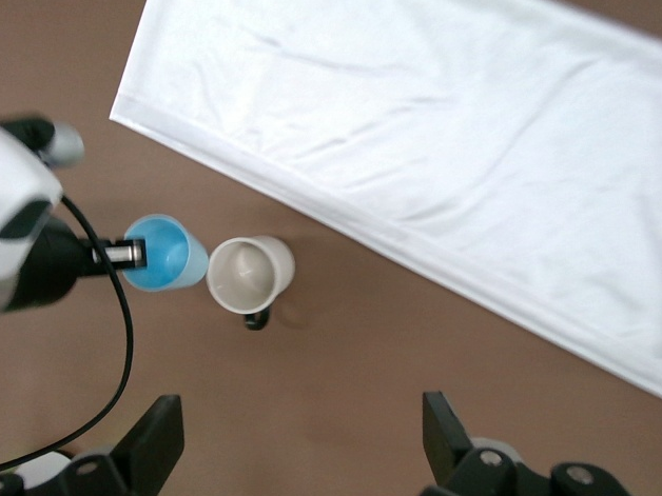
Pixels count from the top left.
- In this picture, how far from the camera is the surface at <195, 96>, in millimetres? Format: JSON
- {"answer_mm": 571}
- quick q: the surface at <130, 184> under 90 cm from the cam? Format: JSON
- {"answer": true}
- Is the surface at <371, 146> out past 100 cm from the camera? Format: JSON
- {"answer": false}
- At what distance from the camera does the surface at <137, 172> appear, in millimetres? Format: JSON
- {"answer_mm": 604}
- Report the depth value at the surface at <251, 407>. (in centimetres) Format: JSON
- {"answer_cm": 61.3}
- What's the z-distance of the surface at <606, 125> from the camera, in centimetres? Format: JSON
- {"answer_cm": 47.8}
